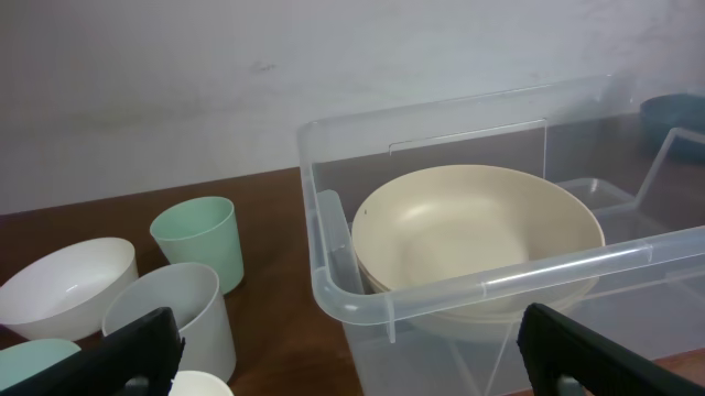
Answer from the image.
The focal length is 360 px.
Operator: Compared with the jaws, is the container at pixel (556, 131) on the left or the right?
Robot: right
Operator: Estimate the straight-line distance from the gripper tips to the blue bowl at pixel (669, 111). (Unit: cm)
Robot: 43.6 centimeters
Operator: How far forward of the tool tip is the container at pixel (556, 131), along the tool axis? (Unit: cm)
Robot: 35.0 centimeters
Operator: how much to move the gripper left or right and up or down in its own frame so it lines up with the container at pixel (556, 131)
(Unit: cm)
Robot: right: 24.4 centimeters / down: 4.3 centimeters
